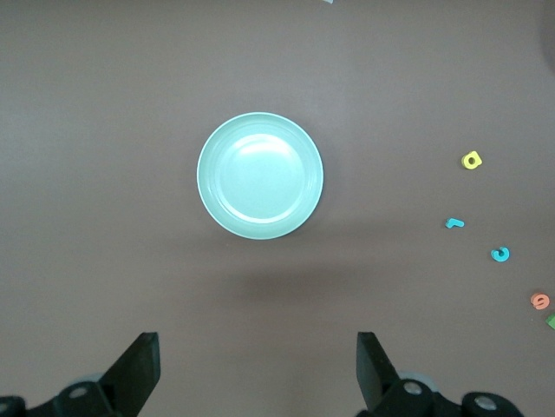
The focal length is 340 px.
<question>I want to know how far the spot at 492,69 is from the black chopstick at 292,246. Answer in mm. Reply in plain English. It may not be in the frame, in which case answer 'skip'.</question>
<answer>skip</answer>
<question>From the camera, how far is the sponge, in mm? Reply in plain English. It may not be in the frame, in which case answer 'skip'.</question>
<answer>skip</answer>
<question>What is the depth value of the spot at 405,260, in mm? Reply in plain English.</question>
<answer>Seen from the camera, the spot at 405,260 lies at a depth of 558 millimetres.</answer>
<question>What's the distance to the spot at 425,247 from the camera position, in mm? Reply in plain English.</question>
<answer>The range from the camera to the spot at 425,247 is 554 millimetres.</answer>
